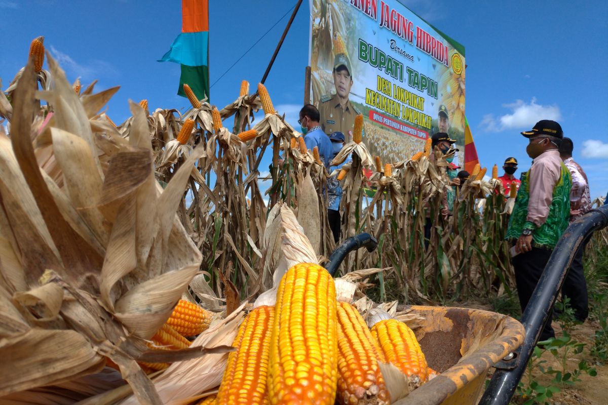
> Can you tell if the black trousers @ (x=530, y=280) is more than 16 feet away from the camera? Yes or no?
No.
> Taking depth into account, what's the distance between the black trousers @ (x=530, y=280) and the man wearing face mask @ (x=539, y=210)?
1.8 feet.
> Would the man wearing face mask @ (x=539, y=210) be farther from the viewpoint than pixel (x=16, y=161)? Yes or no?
Yes.
